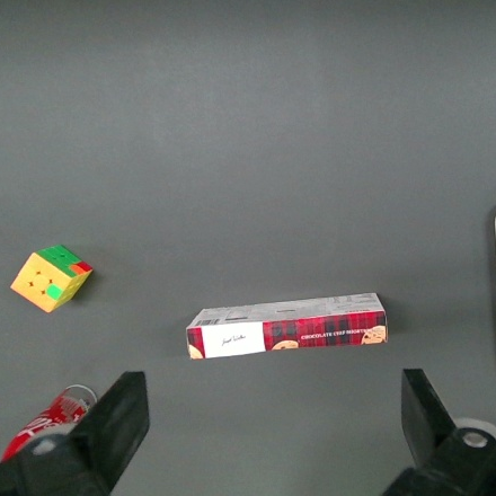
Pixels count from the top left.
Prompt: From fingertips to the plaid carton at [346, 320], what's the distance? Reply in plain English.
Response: Measured from the fingertips, the plaid carton at [346, 320] is 35.4 centimeters away.

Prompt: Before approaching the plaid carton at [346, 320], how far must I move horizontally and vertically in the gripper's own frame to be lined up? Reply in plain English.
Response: The sideways and vertical offset from the gripper's axis to the plaid carton at [346, 320] is 6.4 centimeters right and 10.8 centimeters down.

